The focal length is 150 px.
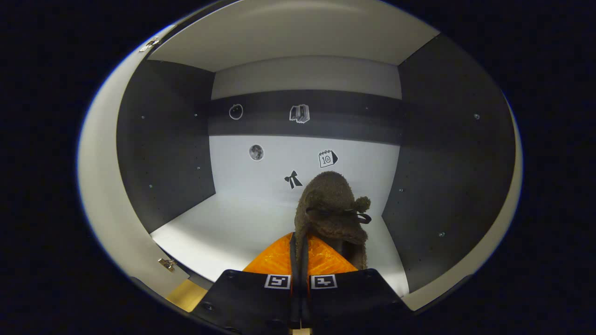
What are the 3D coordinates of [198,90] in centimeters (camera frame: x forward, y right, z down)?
(28.2, -27.1, -24.0)

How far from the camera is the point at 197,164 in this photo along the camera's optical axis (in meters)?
0.344

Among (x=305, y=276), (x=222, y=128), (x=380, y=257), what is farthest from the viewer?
(x=222, y=128)

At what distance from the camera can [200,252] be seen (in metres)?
0.183

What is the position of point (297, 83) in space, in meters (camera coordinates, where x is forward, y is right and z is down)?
(0.297, -0.002, -0.223)

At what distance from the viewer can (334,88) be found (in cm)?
28.5

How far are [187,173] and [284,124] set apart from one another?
11.23 inches

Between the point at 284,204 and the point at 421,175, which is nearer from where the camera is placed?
the point at 421,175

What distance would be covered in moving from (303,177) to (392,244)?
271 millimetres

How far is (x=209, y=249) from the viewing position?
7.83 inches

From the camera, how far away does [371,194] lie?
1.083ft

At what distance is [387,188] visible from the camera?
1.042 ft

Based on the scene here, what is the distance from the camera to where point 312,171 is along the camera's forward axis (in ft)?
1.133

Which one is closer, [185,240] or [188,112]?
[185,240]

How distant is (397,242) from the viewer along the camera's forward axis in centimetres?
21.5

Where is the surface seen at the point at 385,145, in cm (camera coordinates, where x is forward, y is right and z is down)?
(29.6, 20.0, -5.8)

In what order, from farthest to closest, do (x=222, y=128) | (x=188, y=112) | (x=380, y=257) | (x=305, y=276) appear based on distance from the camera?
(x=222, y=128) > (x=188, y=112) > (x=380, y=257) > (x=305, y=276)

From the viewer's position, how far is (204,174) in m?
0.373

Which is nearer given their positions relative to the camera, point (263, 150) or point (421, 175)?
point (421, 175)

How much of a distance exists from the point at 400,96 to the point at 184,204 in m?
0.616

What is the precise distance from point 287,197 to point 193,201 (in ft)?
0.873

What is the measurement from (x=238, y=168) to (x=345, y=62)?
1.375 ft

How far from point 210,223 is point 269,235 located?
14.7 centimetres
